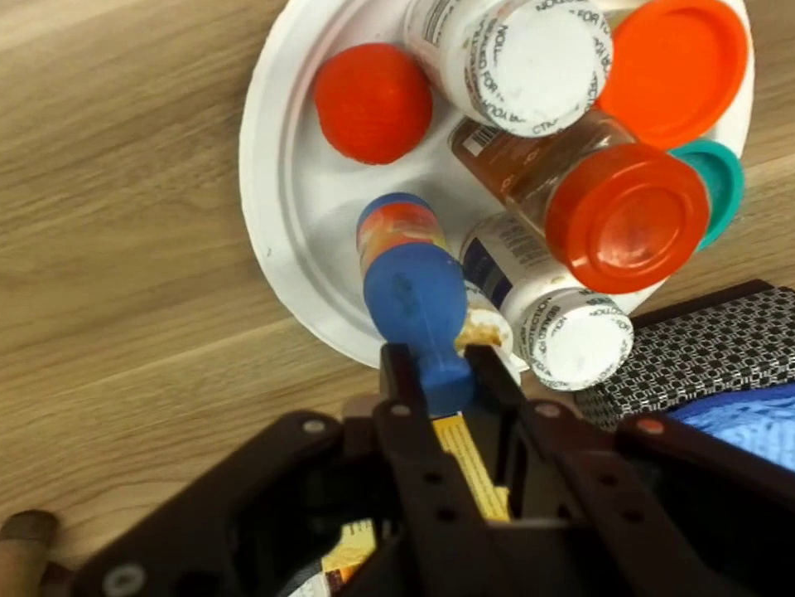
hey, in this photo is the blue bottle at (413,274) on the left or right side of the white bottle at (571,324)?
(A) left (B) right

A

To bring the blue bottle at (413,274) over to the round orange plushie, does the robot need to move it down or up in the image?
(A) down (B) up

B

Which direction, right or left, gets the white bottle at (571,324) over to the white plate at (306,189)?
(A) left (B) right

A

